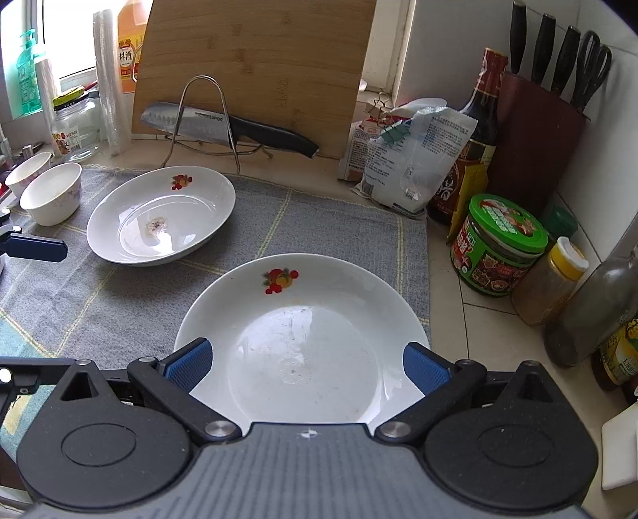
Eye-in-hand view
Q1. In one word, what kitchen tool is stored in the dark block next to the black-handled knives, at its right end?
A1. Scissors

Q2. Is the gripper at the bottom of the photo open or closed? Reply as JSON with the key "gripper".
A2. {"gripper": "open"}

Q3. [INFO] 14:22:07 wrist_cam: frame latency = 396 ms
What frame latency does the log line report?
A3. The log line reports a frame latency of 396 ms.

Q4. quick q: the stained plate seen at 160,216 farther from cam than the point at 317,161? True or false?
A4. False

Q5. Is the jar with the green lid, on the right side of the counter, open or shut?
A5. The jar is shut.

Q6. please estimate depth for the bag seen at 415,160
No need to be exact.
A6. Looks like 32 cm.

